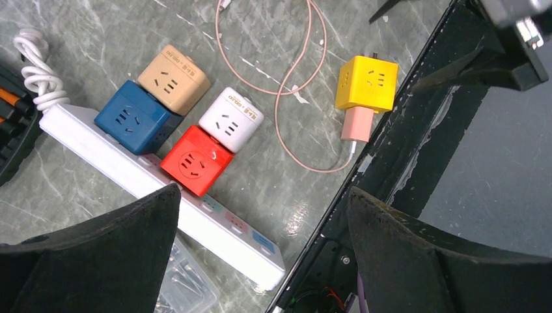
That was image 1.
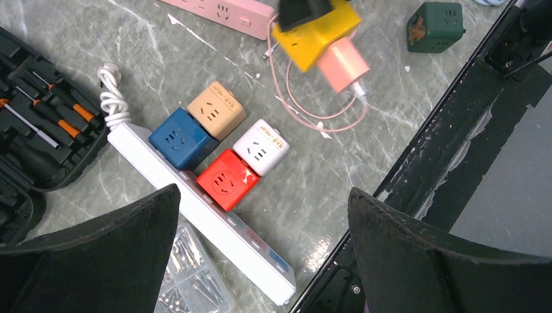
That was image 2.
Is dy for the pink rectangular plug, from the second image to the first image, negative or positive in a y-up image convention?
Negative.
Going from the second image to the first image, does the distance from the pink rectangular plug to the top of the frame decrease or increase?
Increase.
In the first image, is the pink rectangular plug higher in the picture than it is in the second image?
No.
